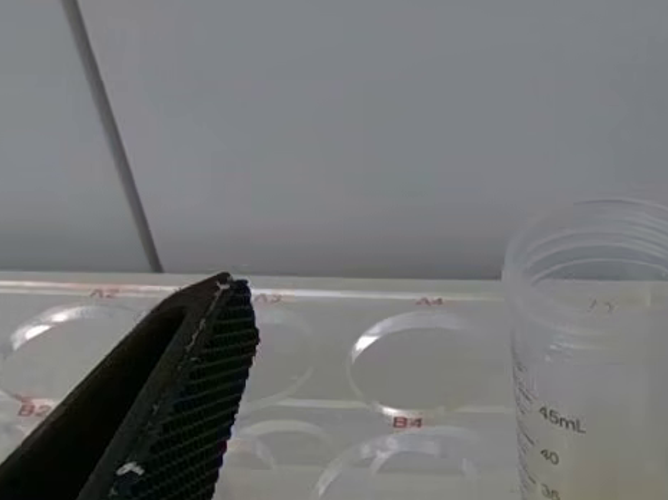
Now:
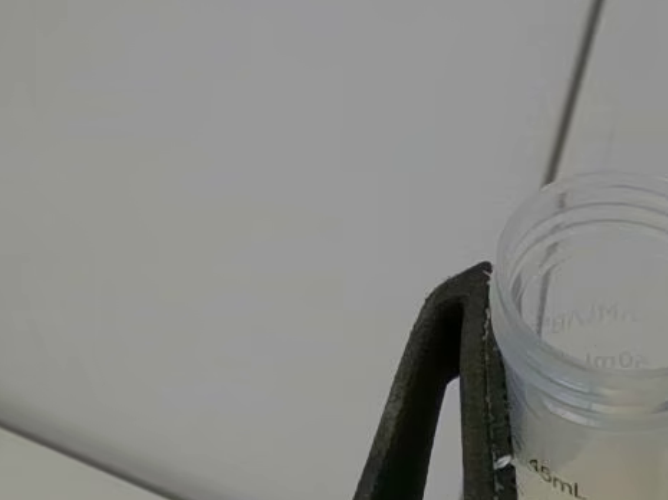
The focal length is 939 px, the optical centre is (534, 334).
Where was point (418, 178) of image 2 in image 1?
out of view
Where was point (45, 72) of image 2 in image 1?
out of view
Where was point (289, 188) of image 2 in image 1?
out of view
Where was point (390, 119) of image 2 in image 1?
out of view
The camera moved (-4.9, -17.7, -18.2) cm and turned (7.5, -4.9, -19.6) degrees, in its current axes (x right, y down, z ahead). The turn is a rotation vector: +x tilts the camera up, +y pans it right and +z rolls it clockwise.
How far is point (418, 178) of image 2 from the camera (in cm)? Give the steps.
Same point in image 1: out of view, so can't triangulate
Depth ~ 40.4 cm
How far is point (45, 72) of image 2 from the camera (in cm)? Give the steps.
Same point in image 1: out of view, so can't triangulate
Depth ~ 43.1 cm
